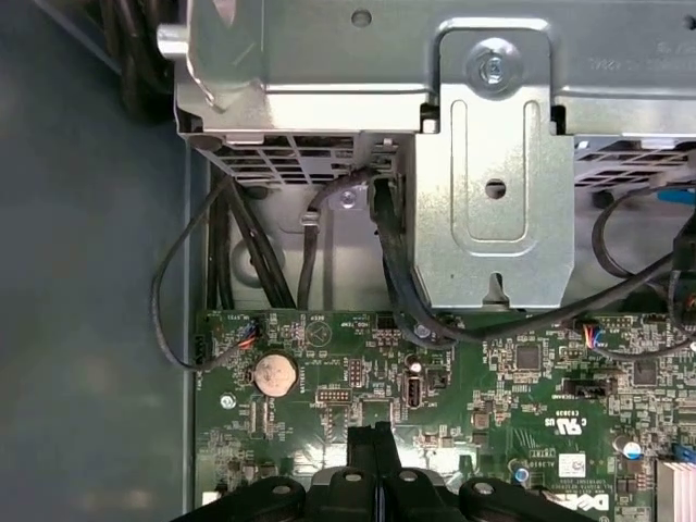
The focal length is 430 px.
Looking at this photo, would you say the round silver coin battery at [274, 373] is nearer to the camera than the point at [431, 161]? No.
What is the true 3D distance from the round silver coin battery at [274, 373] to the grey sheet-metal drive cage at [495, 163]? 136 millimetres.
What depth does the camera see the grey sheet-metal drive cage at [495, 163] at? 129 millimetres.
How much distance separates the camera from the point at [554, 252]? 128 millimetres.
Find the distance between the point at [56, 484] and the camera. 110 millimetres.
